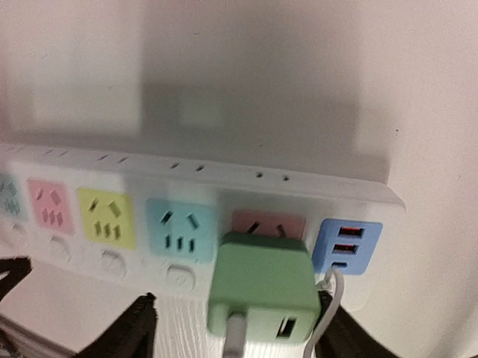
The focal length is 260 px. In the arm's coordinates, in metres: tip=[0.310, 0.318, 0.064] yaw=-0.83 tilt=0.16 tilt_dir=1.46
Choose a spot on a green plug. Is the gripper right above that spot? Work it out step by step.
Green plug: at (261, 280)
Spot straight below the gripper: (232, 310)
Error right in the image ≈ 0.011 m
Error up in the image ≈ 0.013 m
Image right, in the arm's axes = (cos(yaw), sin(yaw)) = (cos(-0.83), sin(-0.83)) = (0.675, -0.738)
Image up, in the arm's axes = (-sin(yaw), cos(yaw)) = (0.738, 0.675)
Move = error right · image right + error up · image up = 0.011 · (0.675, -0.738) + 0.013 · (0.738, 0.675) = (0.017, 0.001) m
Goal = tip + move = (0.310, 0.318) + (0.017, 0.001) = (0.327, 0.319) m
Distance to move = √(0.017² + 0.001²) = 0.017 m
Lined up (within 0.02 m)? 0.017 < 0.02, so yes
